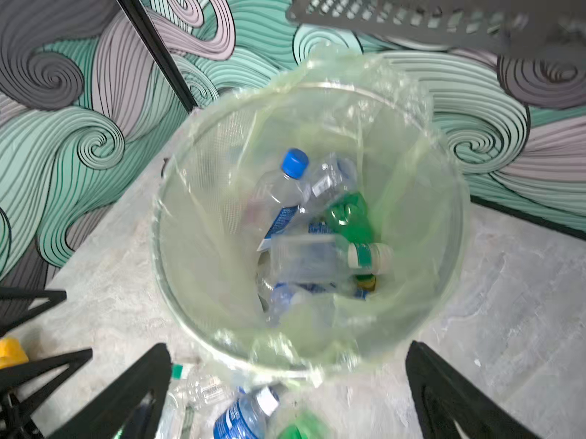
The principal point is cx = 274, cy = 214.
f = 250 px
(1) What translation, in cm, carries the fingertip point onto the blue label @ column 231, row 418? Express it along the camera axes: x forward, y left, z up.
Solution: (24.6, 7.4, -21.1)
